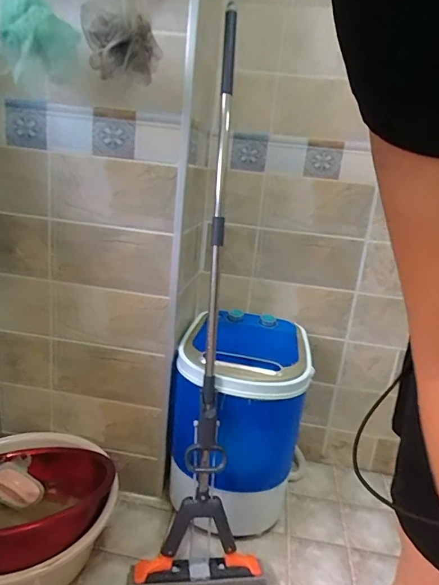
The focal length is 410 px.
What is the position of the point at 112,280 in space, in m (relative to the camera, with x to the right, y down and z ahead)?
(-0.255, -0.029, 0.969)

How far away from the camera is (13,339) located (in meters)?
1.025

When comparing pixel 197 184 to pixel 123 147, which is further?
pixel 197 184

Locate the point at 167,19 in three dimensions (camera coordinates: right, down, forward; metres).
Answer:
(-0.104, -0.550, 0.810)

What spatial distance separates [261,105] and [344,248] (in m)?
0.475

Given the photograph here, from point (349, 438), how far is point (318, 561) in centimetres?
38.4

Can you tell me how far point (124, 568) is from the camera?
35.72 inches

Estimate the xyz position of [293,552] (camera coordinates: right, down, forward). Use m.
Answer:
(0.183, 0.640, 1.005)

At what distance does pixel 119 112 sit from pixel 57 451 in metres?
0.847

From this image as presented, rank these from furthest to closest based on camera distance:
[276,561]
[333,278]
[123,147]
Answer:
1. [333,278]
2. [276,561]
3. [123,147]

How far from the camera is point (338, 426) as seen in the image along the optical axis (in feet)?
4.155

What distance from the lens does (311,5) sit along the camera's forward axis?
1.005 meters

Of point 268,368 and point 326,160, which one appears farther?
point 326,160

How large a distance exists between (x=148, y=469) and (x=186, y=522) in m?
0.252

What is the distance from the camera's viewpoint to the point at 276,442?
991 millimetres

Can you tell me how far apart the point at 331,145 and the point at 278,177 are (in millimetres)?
156

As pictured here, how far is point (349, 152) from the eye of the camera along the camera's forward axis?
3.480 feet

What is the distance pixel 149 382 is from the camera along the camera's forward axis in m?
1.012

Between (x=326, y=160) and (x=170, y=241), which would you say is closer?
(x=170, y=241)

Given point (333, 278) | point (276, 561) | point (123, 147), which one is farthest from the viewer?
point (333, 278)

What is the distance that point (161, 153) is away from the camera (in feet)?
2.865

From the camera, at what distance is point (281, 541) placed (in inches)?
40.11

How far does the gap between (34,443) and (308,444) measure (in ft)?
2.690
